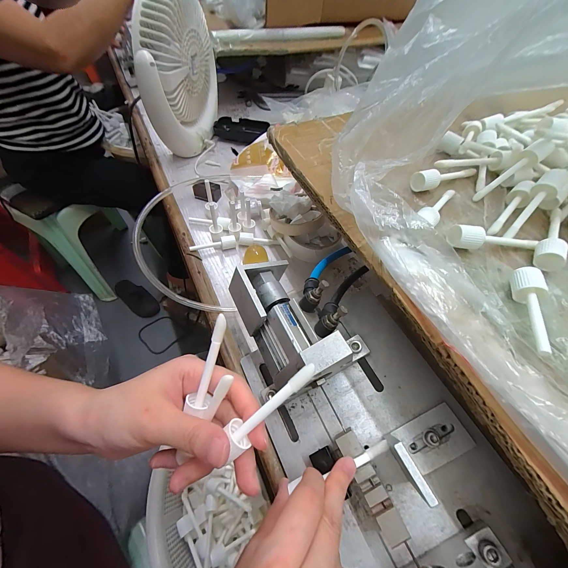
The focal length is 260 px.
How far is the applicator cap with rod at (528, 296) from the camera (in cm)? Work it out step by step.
Edge pixels: (527, 266), (542, 355)
True span ≈ 6.0 cm
Span in pixels = sqrt((542 - 527)^2 + (355 - 266)^2) = 90 px
Depth = focal length * true span / span in pixels = 260 * 6.0 / 90 = 17.3 cm
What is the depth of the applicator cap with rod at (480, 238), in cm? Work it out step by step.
Edge pixels: (446, 234), (539, 243)
True span ≈ 7.5 cm
Span in pixels = sqrt((539 - 446)^2 + (243 - 234)^2) = 93 px
Depth = focal length * true span / span in pixels = 260 * 7.5 / 93 = 21.0 cm
